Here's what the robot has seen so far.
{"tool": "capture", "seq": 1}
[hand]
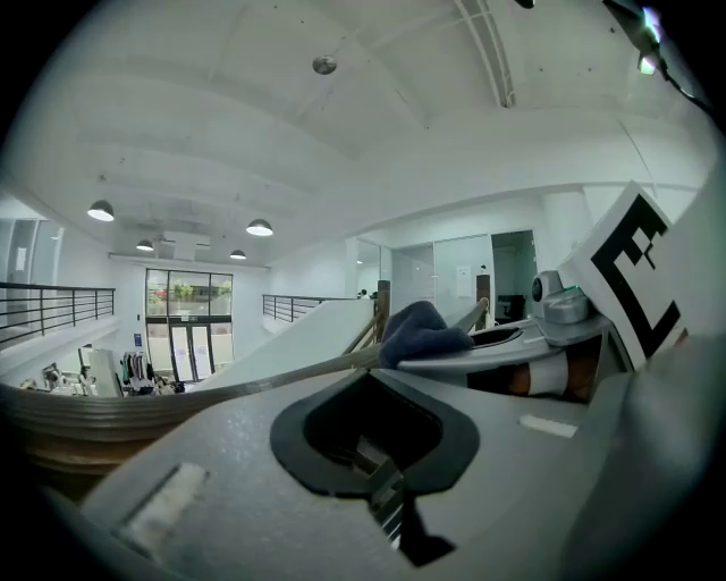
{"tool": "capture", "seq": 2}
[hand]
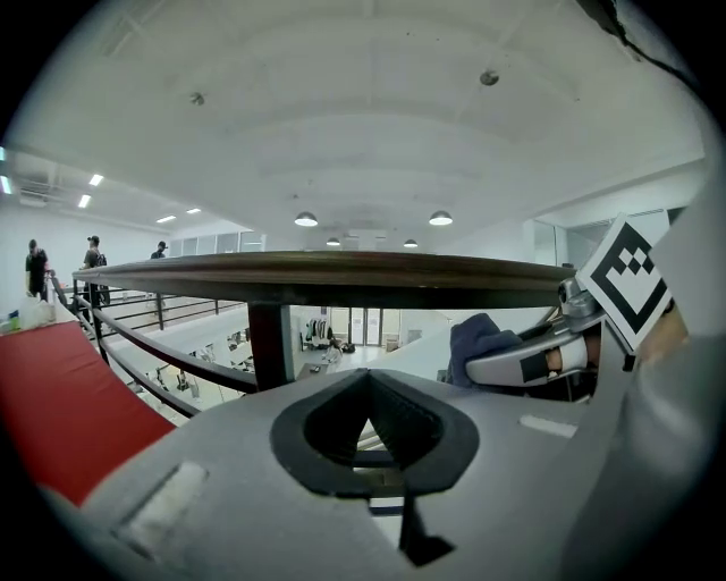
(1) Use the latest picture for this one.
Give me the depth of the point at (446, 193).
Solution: ~13.8 ft
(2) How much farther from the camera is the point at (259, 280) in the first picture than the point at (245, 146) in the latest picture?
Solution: 13.8 ft
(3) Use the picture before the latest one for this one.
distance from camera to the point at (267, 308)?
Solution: ~20.9 ft
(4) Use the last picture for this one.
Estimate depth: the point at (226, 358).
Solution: ~9.4 ft
